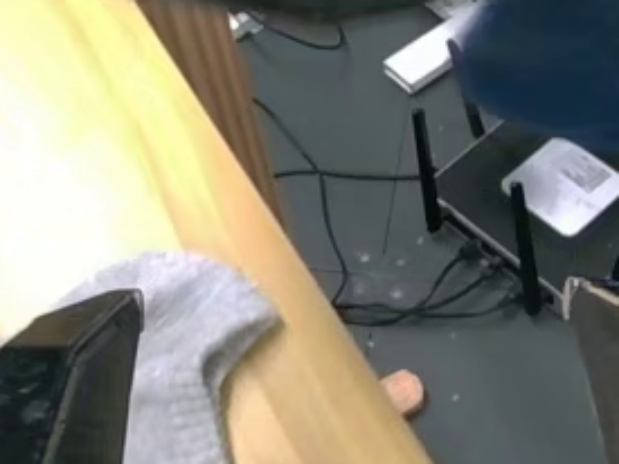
> Which of pixel x=332, y=404 and pixel x=120, y=357 is at the greater distance from the camera?
pixel x=332, y=404
> Which of pixel x=557, y=167 and pixel x=230, y=309 is at the greater distance from the camera?
pixel x=557, y=167
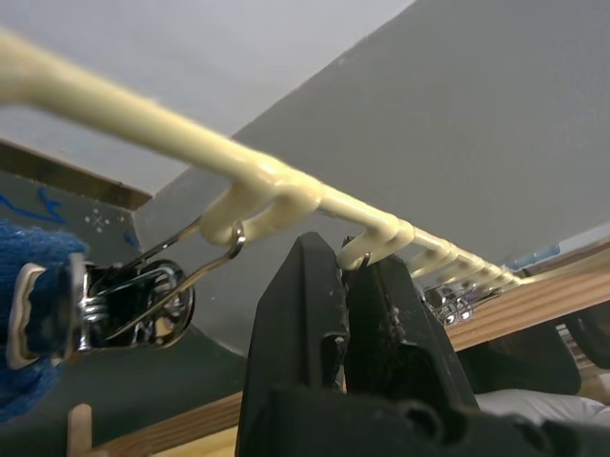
> Which of pixel x=401, y=367 and pixel x=136, y=437 is at the greater distance from the camera?
pixel x=136, y=437
> Which of pixel x=347, y=417 and pixel x=527, y=179 is at the greater distance from the camera?
pixel x=527, y=179
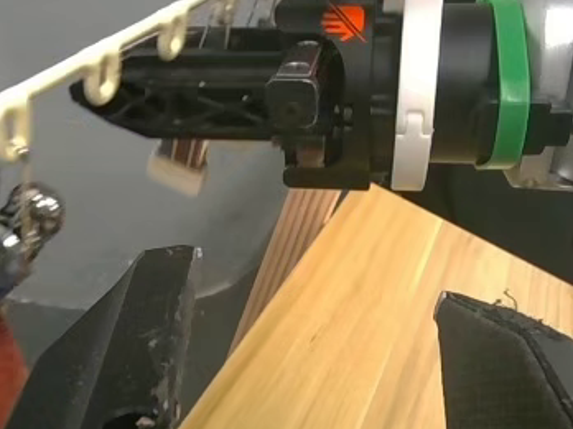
> Which of pixel x=369, y=232 and pixel x=559, y=362 is at the greater distance from the camera?
pixel x=369, y=232
> Which of pixel x=256, y=69 and pixel x=349, y=357 is at the greater distance from the camera?
pixel x=349, y=357
